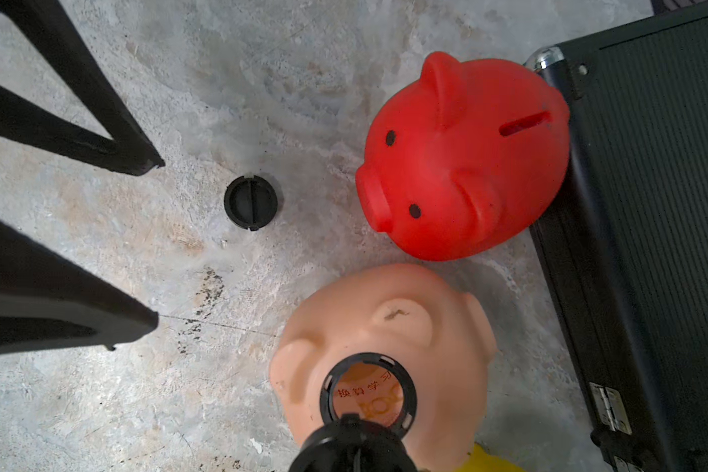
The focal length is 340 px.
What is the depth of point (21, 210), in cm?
21.9
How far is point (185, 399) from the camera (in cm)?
23.1
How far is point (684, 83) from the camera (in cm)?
22.9
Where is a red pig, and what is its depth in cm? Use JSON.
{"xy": [460, 175], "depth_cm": 16.0}
